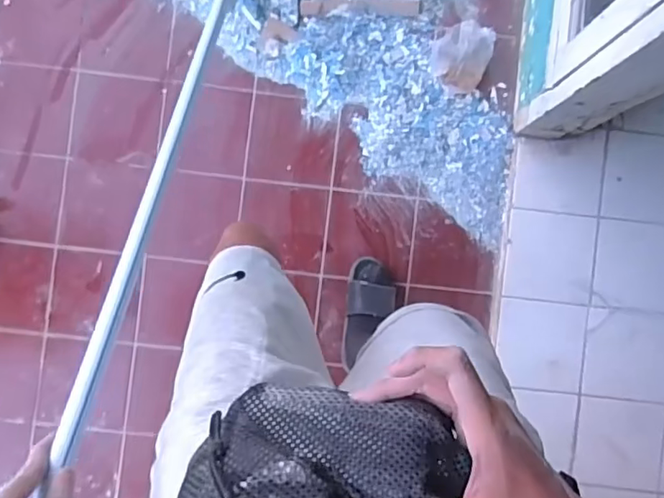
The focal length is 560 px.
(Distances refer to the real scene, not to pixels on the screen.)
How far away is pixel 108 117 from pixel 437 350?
1.151 metres

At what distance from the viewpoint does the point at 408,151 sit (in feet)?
3.999

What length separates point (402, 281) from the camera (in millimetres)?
1239

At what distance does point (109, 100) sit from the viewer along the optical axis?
1.258 metres

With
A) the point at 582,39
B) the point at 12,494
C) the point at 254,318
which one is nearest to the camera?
the point at 12,494

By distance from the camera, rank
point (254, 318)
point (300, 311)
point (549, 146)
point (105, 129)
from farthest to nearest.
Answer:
point (105, 129)
point (549, 146)
point (300, 311)
point (254, 318)

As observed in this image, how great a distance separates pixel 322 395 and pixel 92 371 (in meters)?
0.232

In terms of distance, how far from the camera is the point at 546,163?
1158 mm

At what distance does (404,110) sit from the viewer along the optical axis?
1210 millimetres

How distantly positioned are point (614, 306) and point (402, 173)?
0.539 m

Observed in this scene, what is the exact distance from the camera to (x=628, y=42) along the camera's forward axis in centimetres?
66.5

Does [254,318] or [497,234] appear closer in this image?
[254,318]

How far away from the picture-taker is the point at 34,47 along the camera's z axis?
1.269 meters

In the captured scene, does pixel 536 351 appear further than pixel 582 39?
Yes

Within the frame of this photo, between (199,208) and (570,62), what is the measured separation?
32.26 inches

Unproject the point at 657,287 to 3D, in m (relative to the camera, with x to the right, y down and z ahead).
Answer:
(0.707, 0.084, 1.155)

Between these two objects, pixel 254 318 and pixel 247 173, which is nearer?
pixel 254 318

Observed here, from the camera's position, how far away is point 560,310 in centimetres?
117.5

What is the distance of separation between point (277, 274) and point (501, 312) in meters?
0.698

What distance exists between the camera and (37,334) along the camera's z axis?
1.311 meters

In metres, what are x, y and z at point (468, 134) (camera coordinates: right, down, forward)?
(0.304, -0.253, 1.201)

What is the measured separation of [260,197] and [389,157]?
0.998 feet

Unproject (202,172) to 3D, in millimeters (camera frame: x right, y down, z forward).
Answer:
(-280, -170, 1254)
